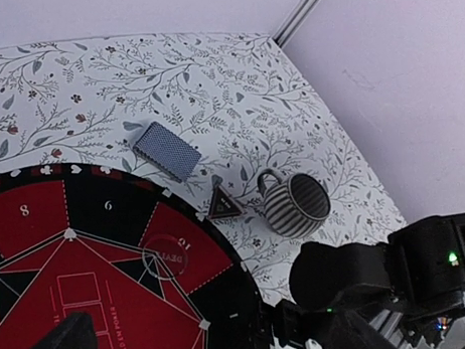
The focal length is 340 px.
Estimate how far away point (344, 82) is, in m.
0.860
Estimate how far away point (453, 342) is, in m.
0.584
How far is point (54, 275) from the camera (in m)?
0.352
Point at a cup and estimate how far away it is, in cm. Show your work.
Pixel: (296, 201)
Opposite edges: (293, 174), (293, 237)
Size in pixels = 237 - 174 = 63 px
Real size ≈ 9.8 cm
Depth = focal length * real size / size in pixels = 340 * 9.8 / 63 = 52.9 cm
